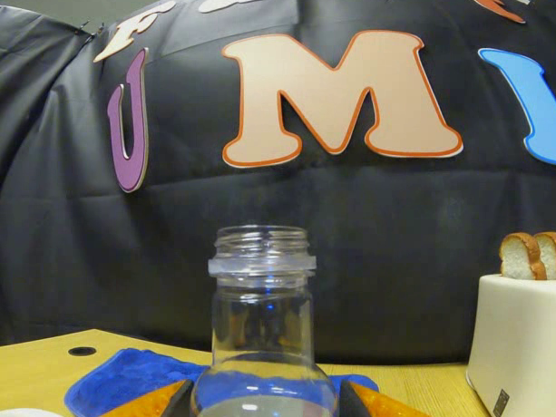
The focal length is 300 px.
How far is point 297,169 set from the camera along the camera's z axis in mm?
435

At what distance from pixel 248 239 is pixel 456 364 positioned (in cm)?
48.4

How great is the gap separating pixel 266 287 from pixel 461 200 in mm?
384

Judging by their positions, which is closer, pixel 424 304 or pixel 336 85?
pixel 424 304

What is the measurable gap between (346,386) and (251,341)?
75mm

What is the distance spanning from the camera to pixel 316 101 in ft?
1.409

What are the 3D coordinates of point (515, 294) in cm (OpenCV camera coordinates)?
(22.7, 7.7, 19.5)

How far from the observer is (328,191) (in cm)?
42.0

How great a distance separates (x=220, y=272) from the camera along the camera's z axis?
100 millimetres

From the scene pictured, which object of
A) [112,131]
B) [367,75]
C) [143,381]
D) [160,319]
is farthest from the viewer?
[112,131]

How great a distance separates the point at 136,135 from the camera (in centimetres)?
46.0

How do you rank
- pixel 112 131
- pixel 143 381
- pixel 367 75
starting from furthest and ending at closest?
1. pixel 112 131
2. pixel 367 75
3. pixel 143 381

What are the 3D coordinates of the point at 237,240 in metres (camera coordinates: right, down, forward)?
(-0.015, 0.013, 0.103)

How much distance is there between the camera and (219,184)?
47.3 cm

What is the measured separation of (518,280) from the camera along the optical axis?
214 mm

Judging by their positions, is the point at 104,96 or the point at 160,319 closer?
the point at 160,319

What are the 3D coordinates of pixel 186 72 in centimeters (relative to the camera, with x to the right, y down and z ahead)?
(-18.9, -34.2, 53.7)

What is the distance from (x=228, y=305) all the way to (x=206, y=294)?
0.400m

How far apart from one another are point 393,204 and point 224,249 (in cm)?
34.3

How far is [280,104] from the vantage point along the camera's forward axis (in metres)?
0.443

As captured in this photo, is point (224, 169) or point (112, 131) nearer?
point (224, 169)

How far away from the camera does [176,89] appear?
1.752 feet

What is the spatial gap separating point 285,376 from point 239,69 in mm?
539
